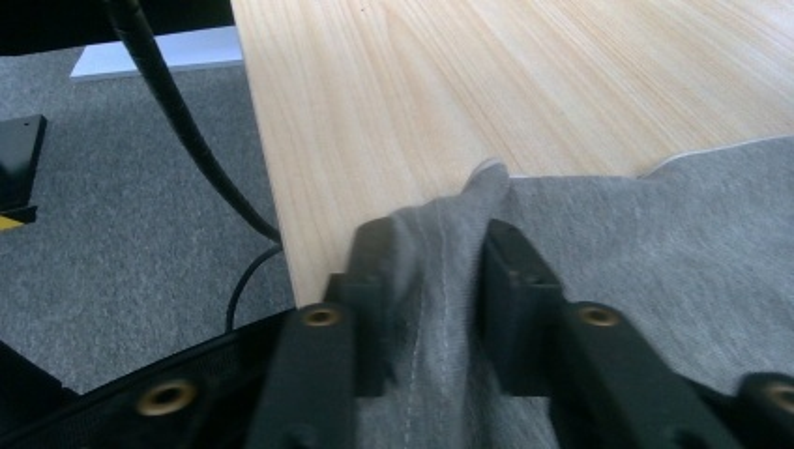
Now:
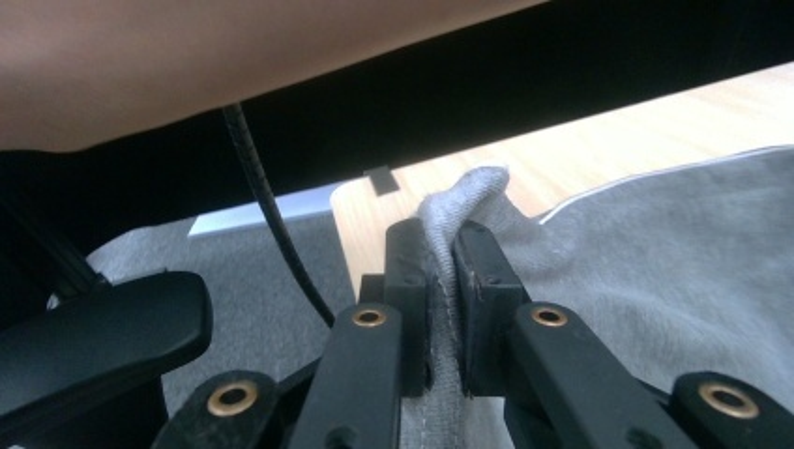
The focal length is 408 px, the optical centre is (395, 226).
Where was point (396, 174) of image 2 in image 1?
out of view
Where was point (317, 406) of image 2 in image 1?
on the gripper
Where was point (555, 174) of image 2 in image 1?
out of view
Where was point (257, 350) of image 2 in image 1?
[170, 218]
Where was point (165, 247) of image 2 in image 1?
[40, 90]
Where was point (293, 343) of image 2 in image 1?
[213, 211]
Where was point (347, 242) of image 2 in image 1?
[247, 30]
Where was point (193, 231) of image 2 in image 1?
[78, 71]
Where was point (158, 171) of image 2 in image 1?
out of view
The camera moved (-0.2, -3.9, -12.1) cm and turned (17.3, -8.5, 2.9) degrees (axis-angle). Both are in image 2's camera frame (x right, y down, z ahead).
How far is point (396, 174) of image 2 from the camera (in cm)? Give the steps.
Match in image 1: out of view, so can't triangulate
Depth by eye: about 39.7 cm
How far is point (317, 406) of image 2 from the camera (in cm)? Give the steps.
Match in image 1: it moves with the camera, so can't triangulate
Depth by eye: about 5.2 cm
